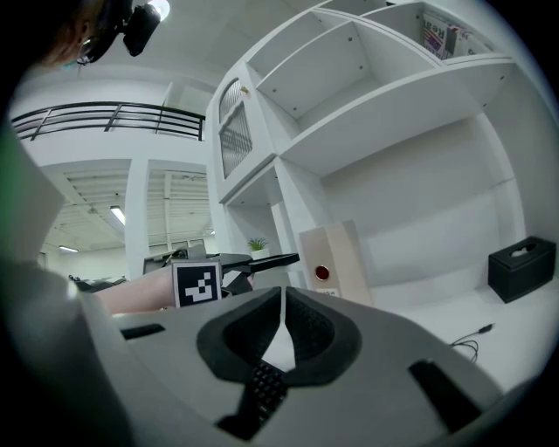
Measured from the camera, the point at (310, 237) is 23.5cm away.
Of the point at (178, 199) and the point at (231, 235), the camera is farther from the point at (178, 199).
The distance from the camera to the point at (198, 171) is 171.9cm.
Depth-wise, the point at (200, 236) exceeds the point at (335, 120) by 445.6cm.
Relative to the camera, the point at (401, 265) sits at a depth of 34.8cm.
